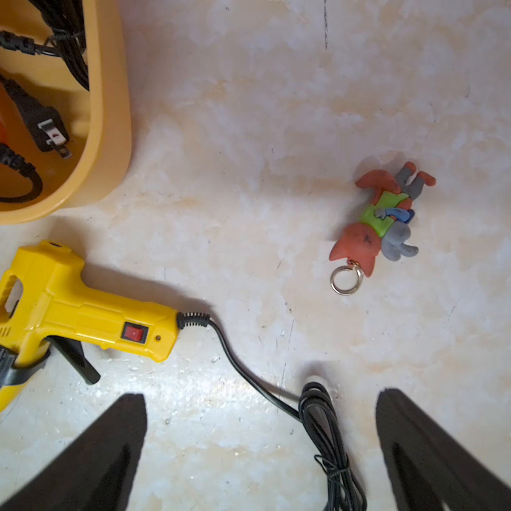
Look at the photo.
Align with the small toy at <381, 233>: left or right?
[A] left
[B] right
B
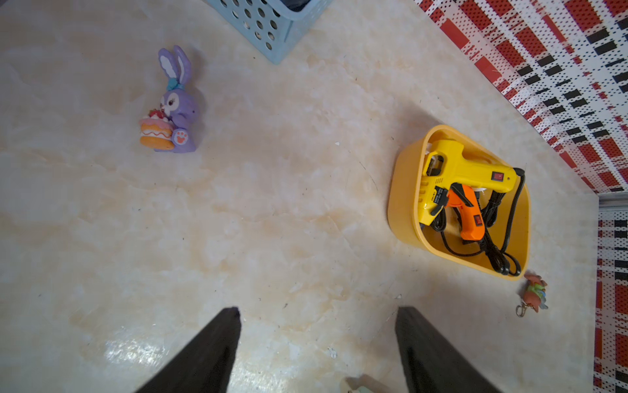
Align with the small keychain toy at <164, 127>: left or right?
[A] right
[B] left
B
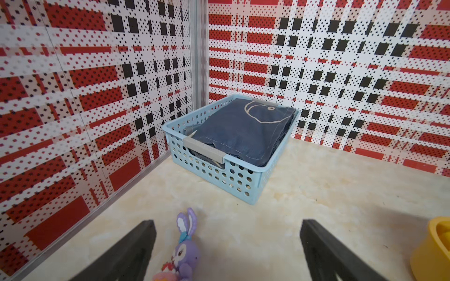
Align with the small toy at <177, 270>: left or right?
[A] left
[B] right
A
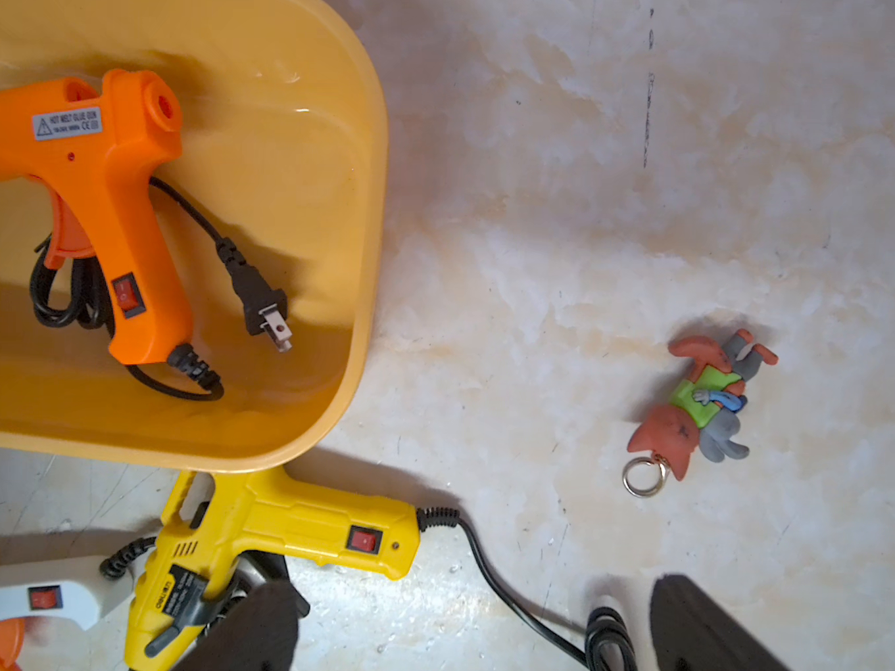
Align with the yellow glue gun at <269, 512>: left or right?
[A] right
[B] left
B
